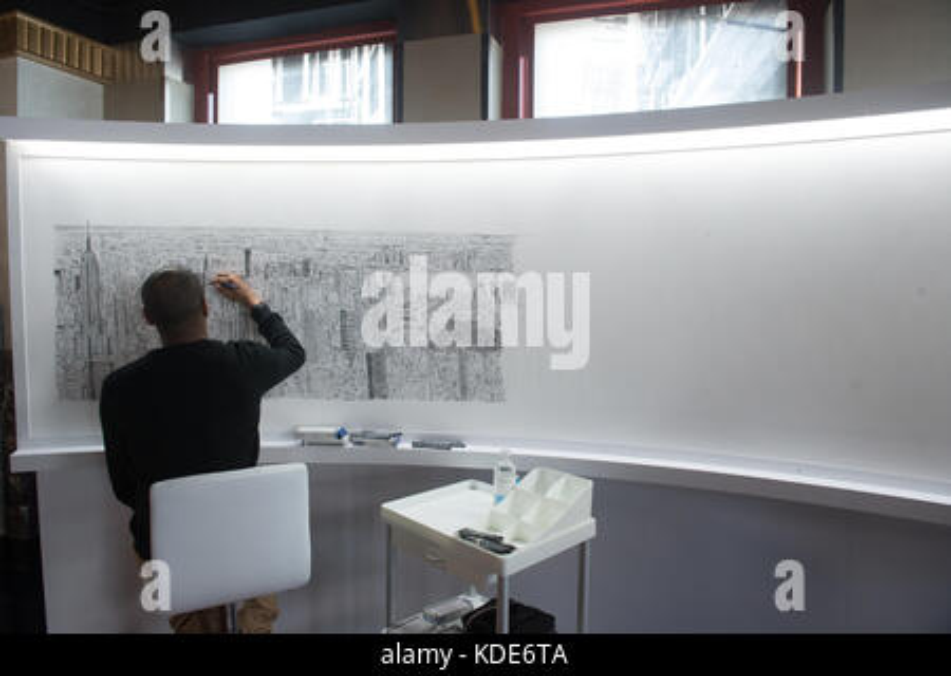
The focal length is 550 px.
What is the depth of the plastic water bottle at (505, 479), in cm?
154.5
